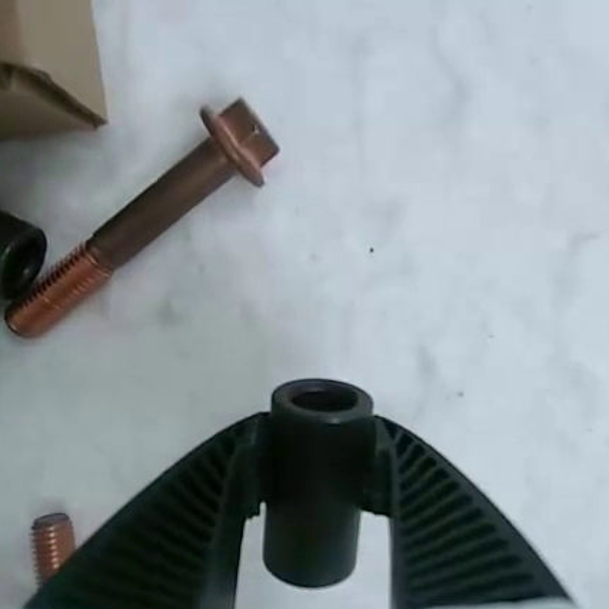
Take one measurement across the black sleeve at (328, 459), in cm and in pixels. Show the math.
Physical span ≈ 4.0 cm
Edges: (322, 587), (332, 380)
Span in the image = √((332 - 322)² + (587 - 380)²) = 207 px
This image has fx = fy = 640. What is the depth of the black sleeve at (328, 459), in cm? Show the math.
Depth = focal length · physical span / span in the image = 640 · 4.0 / 207 = 12.4 cm
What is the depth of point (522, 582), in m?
0.087
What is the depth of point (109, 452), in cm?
15.9
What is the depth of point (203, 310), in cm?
15.6
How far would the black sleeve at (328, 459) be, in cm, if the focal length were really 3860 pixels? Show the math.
Depth = focal length · physical span / span in the image = 3860 · 4.0 / 207 = 74.6 cm
